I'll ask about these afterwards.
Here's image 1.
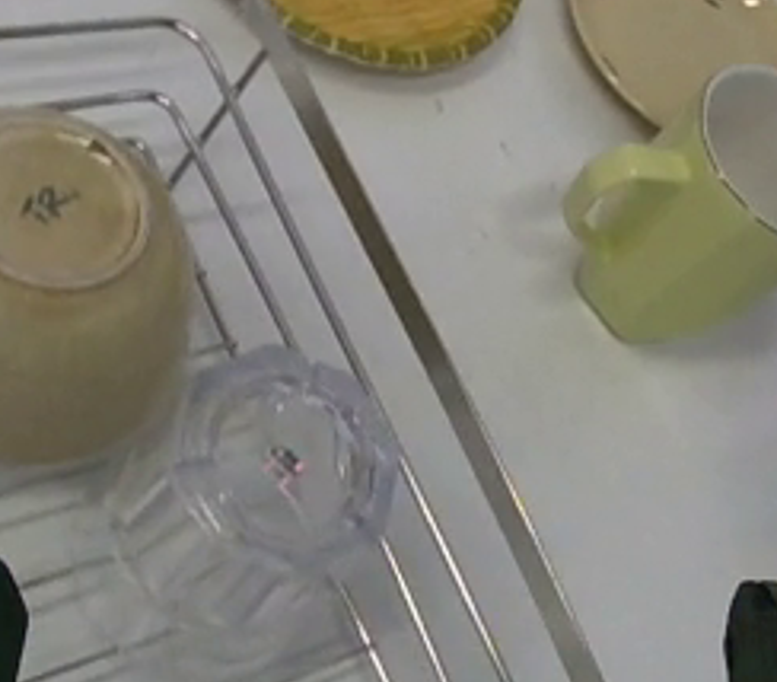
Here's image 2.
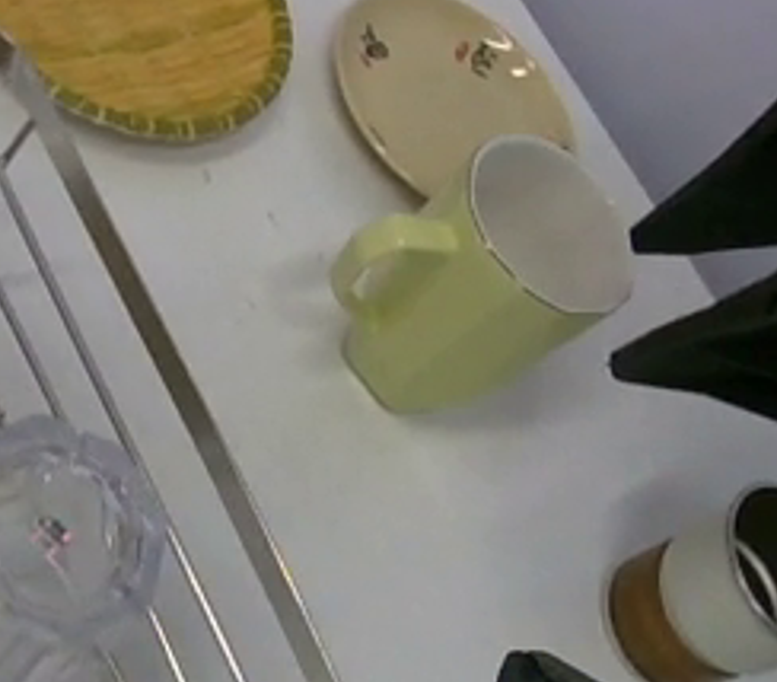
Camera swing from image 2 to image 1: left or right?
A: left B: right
A
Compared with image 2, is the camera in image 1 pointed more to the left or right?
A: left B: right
A
